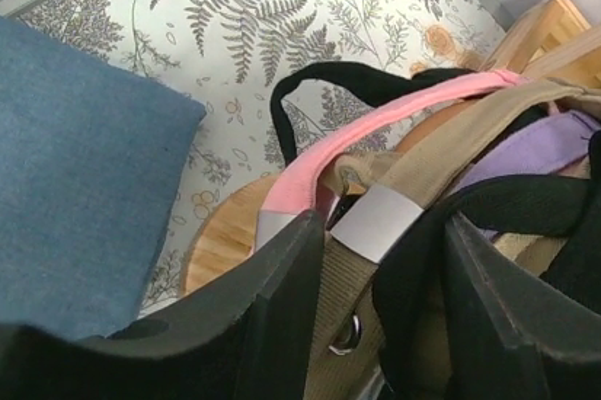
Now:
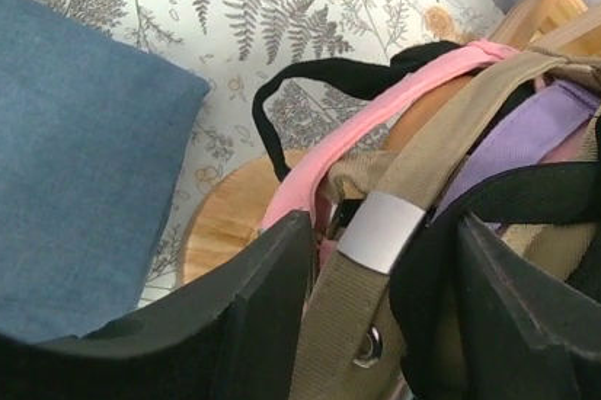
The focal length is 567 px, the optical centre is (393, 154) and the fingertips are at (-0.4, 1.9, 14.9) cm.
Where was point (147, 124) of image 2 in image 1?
[142, 149]
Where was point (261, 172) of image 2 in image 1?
[260, 195]
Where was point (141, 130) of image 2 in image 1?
[136, 156]
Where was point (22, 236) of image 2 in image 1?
[14, 266]
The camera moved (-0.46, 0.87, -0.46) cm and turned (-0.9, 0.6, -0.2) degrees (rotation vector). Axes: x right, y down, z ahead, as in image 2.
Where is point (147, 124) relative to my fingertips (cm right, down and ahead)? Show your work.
In image 1: (142, 149)
Lens distortion: small
Corrected for the turn = (142, 149) rotated by (0.9, -0.6, 0.2) degrees = (135, 139)
Parallax in y = 139 - 124 = 15 px
Pixels from centre = 139 - 154 = -15 px
Depth = (focal length × move down - pixels from centre × move ahead) / parallax = (567 × 0.87 - (-15) × (-0.46)) / 15 = (493.29 - 6.9) / 15 = 486.39 / 15 = 32.4 cm
Right of the camera = (x - centre x) × depth / focal length = (147 - 393) × 32.4 / 567 = -14.1 cm
Down from the camera = (y - centre y) × depth / focal length = (124 - 154) × 32.4 / 567 = -1.7 cm
Offset = (right, down, depth) - fingertips = (-14.1, -1.7, 32.4) - (-0.4, 1.9, 14.9) = (-13.7, -3.6, 17.5) cm
If I closed now, would that point be between the fingertips? no
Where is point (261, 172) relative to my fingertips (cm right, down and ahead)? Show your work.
In image 1: (260, 195)
Lens distortion: small
Corrected for the turn = (260, 195) rotated by (0.9, -0.6, 0.2) degrees = (254, 186)
Parallax in y = 186 - 172 = 14 px
Pixels from centre = 186 - 154 = 32 px
Depth = (focal length × move down - pixels from centre × move ahead) / parallax = (567 × 0.87 - 32 × (-0.46)) / 14 = (493.29 - (-14.72)) / 14 = 508.01 / 14 = 36.3 cm
Right of the camera = (x - centre x) × depth / focal length = (261 - 393) × 36.3 / 567 = -8.5 cm
Down from the camera = (y - centre y) × depth / focal length = (172 - 154) × 36.3 / 567 = 1.2 cm
Offset = (right, down, depth) - fingertips = (-8.5, 1.2, 36.3) - (-0.4, 1.9, 14.9) = (-8.1, -0.7, 21.4) cm
If I closed now, would that point be between the fingertips? no
